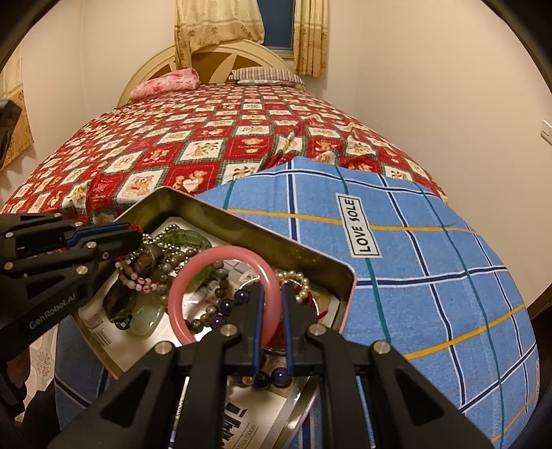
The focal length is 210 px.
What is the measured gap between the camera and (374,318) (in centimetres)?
15.9

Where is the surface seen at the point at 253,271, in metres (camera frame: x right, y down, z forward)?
(-0.013, 0.032, 0.185)

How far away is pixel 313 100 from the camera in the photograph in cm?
96.9

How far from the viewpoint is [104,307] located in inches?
5.08

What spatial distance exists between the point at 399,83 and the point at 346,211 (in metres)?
1.784

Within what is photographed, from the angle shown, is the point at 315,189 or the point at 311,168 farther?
the point at 311,168

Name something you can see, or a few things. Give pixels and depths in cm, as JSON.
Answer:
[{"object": "tin", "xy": [247, 224], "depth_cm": 16.9}]

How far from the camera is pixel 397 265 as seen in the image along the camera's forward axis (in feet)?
0.648

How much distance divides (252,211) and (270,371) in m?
0.167

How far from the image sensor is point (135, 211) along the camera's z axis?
16.9 cm

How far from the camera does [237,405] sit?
10.6cm

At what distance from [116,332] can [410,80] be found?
1958 mm

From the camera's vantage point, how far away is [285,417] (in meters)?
0.102

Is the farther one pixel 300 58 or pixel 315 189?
pixel 300 58

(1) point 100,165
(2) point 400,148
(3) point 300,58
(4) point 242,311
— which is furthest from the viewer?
(3) point 300,58

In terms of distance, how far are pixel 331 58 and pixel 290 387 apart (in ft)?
8.144

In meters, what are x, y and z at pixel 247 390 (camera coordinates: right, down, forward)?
(-0.015, 0.105, 0.116)

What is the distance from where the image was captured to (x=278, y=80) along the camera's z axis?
1407mm
